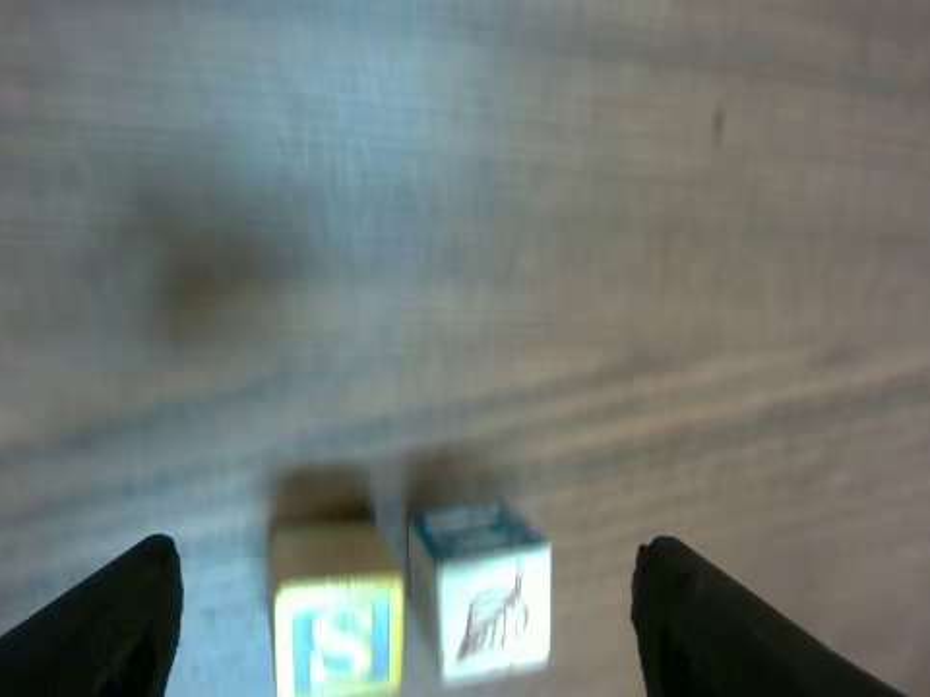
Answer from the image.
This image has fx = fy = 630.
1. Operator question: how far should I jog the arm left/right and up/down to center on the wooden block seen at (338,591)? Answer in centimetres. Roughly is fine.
1 centimeter left, 4 centimeters down
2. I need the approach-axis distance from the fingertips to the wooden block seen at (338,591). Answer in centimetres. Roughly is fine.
3 centimeters
